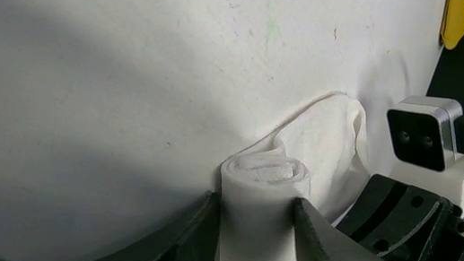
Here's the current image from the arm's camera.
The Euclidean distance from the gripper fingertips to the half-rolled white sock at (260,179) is 1.4 cm.
